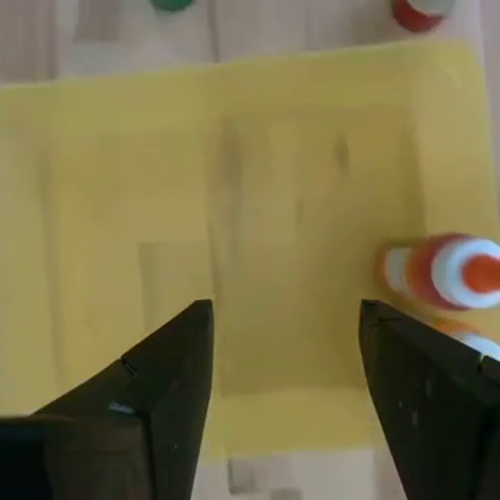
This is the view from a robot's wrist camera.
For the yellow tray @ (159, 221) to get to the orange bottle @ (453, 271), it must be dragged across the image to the right.
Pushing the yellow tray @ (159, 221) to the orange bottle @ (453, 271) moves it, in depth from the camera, closer
